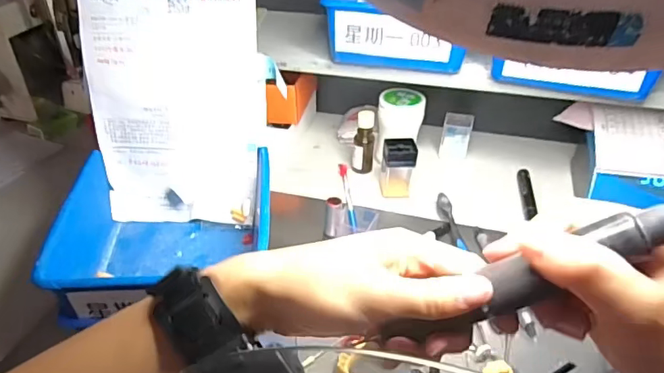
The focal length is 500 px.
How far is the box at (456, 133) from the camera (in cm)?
64.2
